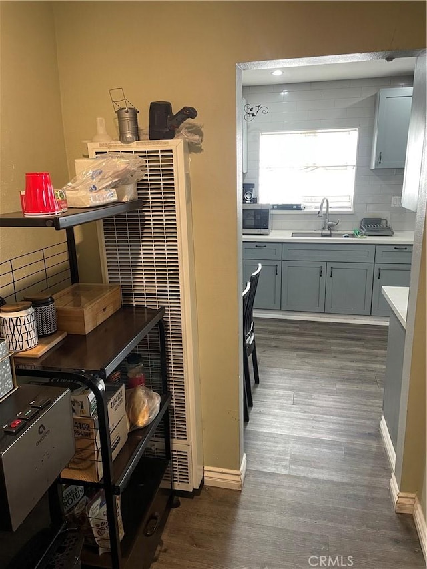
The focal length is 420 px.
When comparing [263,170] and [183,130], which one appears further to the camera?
[263,170]

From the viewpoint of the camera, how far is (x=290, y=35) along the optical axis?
5.40 ft

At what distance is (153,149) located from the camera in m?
1.72

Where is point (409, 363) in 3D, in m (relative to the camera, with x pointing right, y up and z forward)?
(0.88, -0.36, 1.90)

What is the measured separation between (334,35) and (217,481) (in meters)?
2.13

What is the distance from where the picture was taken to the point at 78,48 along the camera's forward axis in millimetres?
1829

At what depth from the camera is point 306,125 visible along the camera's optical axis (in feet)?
15.4

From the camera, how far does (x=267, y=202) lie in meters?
5.05

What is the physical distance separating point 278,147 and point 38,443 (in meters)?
4.50

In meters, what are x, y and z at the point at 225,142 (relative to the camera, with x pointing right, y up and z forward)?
(0.05, 0.60, 1.79)

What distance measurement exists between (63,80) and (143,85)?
1.23 feet

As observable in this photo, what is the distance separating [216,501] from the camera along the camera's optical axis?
2.13 metres

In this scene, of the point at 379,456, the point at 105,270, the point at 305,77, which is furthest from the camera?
the point at 305,77

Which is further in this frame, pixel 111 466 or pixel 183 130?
pixel 183 130

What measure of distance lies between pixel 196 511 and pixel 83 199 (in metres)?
1.59

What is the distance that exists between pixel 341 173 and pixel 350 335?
1.87 metres

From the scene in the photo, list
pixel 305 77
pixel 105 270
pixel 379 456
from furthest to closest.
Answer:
pixel 305 77, pixel 379 456, pixel 105 270

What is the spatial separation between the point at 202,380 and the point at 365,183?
3.48 metres

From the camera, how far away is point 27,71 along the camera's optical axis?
167cm

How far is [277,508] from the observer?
208cm

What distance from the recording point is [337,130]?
15.2 ft

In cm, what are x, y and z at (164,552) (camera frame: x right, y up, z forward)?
(-22, -118, 186)

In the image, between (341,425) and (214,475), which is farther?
(341,425)
